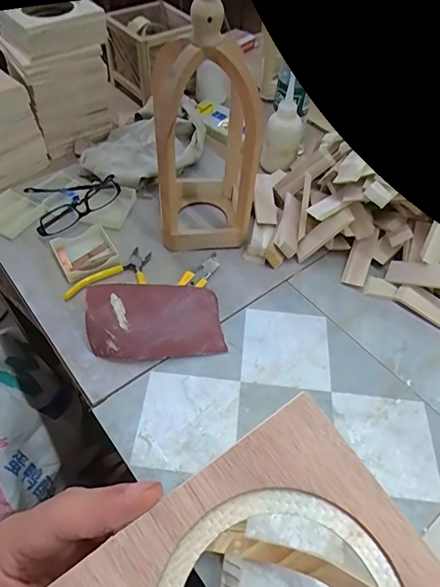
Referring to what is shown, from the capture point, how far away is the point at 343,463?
0.169 m

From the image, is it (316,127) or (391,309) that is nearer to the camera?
(391,309)

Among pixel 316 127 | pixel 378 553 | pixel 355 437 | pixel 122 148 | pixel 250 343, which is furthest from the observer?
pixel 316 127

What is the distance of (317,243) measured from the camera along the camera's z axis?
1.860 ft

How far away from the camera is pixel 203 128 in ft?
2.339

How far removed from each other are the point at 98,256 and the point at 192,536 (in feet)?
1.515

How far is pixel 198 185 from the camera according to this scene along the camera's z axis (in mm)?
631

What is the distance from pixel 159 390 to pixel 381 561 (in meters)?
0.333

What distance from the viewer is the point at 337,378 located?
485 millimetres

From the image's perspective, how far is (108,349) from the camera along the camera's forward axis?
47.0 centimetres

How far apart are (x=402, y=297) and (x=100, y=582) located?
502 millimetres

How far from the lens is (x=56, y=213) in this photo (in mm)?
573

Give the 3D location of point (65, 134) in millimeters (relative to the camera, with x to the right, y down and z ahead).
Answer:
(-260, -267, 695)

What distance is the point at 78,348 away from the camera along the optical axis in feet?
1.582

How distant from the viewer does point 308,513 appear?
0.534ft

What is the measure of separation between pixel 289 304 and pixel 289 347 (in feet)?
0.212

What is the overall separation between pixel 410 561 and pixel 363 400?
32.7 centimetres

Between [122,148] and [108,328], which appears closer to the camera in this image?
[108,328]

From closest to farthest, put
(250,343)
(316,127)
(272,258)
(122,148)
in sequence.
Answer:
(250,343) < (272,258) < (122,148) < (316,127)

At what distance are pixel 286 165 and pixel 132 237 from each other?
0.950 feet

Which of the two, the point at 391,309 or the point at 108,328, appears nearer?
the point at 108,328

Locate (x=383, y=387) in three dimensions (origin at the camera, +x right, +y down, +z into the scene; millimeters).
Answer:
(190, 109, 481)

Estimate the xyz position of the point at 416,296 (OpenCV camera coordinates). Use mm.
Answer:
(259, 4, 546)
